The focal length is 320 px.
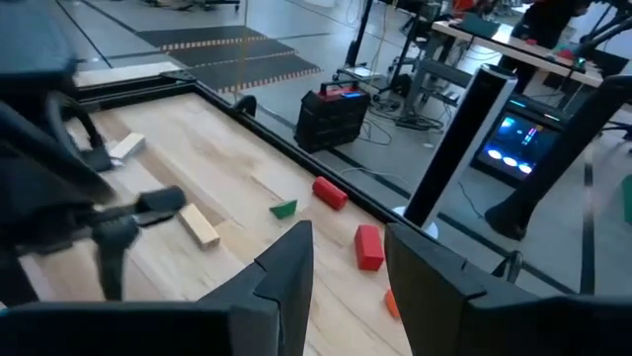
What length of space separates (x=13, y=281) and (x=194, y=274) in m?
0.198

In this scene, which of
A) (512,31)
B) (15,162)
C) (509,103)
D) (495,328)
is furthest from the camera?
(512,31)

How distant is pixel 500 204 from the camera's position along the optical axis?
2.092 m

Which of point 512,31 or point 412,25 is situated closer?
point 512,31

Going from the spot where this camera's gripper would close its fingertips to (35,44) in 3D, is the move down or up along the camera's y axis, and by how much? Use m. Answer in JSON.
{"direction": "up", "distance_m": 0.096}

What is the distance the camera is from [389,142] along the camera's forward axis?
2.583m

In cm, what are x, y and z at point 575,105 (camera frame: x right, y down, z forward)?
(189.7, -55.6, 237.9)

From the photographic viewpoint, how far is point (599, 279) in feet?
6.060

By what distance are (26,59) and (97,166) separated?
2.64 inches

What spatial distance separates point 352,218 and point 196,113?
1.339 ft

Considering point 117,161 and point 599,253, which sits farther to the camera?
point 599,253

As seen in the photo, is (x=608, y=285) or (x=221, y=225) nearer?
(x=221, y=225)

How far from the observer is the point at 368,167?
2.240 metres

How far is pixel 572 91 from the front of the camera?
2.467 m

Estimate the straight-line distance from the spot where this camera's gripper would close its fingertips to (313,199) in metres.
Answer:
0.446

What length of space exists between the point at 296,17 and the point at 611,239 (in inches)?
180.64

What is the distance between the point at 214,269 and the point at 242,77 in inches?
108.98

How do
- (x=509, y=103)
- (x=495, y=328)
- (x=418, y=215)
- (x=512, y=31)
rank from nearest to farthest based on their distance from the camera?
1. (x=495, y=328)
2. (x=418, y=215)
3. (x=509, y=103)
4. (x=512, y=31)

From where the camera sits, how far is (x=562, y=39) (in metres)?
2.618

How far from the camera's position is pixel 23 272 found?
0.213 meters

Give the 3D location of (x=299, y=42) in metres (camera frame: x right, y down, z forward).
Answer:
(-0.282, -1.707, 3.977)

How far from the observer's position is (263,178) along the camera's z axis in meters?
0.567

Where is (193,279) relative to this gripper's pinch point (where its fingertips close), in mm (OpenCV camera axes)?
(-169, 103, 281)

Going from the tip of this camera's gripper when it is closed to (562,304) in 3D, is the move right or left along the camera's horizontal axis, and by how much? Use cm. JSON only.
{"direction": "right", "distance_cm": 1.8}

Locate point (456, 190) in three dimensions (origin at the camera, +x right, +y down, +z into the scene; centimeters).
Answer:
(94.3, 7.7, 224.6)

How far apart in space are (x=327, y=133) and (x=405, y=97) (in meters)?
1.482

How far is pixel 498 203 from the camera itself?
2.228 meters
